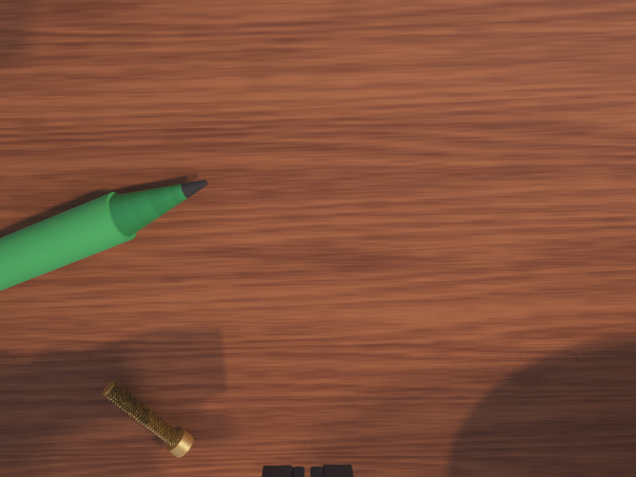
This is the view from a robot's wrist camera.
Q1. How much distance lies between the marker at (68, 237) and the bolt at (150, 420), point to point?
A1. ~67 millimetres

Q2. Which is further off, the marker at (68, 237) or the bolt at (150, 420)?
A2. The bolt

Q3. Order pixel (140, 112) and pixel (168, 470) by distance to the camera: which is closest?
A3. Pixel (140, 112)

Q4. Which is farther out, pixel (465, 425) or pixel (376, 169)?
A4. Pixel (465, 425)

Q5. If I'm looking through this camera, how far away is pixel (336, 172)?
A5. ~150 millimetres

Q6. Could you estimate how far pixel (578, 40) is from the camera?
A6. ~136 millimetres

